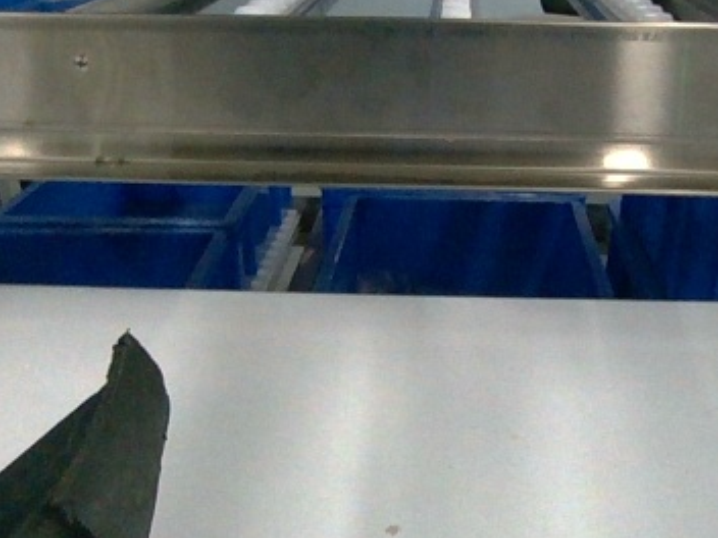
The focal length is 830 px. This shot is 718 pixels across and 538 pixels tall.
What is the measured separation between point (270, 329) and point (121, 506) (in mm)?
424

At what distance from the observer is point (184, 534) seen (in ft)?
1.300

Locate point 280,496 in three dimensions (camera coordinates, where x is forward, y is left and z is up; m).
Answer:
(0.413, 0.037, -0.109)

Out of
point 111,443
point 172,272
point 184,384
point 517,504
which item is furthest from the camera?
point 172,272

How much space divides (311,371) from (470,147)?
158mm

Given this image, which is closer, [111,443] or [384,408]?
[111,443]

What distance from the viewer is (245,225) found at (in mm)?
1165

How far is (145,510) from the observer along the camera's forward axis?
0.101 meters

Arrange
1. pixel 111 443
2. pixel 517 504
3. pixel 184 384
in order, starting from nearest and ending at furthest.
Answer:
pixel 111 443
pixel 517 504
pixel 184 384

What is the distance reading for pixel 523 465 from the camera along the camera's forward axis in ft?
1.375

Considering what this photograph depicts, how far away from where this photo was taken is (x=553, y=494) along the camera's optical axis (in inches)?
15.89

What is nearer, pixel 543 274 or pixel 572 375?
pixel 572 375

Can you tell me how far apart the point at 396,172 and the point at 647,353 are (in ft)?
0.605

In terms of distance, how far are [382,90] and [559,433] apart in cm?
21.1

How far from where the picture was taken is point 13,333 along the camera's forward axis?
531 millimetres

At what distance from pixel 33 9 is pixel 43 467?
1.733ft

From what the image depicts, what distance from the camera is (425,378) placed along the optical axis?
47.6 centimetres

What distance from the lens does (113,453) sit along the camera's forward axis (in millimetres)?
93

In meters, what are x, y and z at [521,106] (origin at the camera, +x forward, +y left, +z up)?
(0.455, -0.091, 0.092)

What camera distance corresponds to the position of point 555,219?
1140 millimetres

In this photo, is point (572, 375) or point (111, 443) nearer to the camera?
point (111, 443)

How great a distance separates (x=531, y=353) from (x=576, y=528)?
0.405ft

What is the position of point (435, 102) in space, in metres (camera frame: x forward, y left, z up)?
(0.460, -0.043, 0.094)
